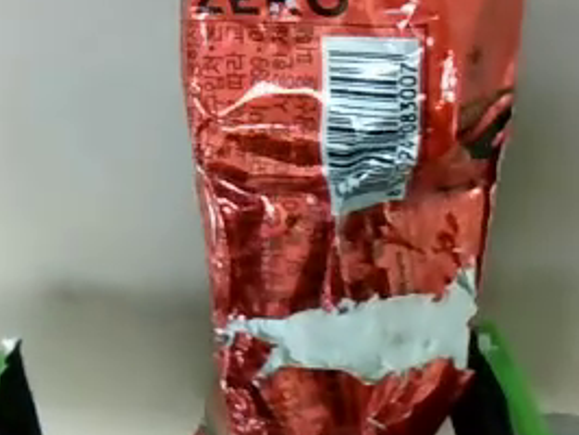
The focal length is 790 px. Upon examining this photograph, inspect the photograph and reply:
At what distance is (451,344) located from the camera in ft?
0.410

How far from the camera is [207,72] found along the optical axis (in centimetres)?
11.3

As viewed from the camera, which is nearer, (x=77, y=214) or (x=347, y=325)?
(x=347, y=325)

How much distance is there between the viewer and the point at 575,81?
5.74 inches

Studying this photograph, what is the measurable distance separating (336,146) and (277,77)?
0.013 metres

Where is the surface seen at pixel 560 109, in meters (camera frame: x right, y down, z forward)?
(0.053, -0.020, 0.148)

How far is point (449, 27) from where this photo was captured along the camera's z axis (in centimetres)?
10.5

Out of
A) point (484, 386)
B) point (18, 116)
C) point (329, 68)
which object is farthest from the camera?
point (18, 116)

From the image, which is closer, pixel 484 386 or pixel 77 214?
pixel 484 386

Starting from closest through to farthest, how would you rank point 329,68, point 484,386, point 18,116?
point 329,68
point 484,386
point 18,116

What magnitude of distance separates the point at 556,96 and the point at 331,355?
2.65 inches

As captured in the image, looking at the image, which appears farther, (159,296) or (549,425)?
(159,296)

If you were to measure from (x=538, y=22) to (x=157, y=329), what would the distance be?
100 mm

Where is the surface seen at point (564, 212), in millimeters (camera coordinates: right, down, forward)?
(55, -1, 154)

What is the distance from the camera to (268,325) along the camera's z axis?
0.123m

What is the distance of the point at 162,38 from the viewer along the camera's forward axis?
0.149m

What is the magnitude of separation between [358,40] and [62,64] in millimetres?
72

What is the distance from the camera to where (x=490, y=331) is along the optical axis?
0.450ft

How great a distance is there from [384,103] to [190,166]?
0.058 m

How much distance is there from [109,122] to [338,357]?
0.222ft

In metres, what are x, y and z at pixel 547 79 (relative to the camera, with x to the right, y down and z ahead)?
(0.050, -0.026, 0.146)

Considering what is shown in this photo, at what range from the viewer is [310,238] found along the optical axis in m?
0.119

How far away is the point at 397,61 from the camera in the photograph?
10.7cm
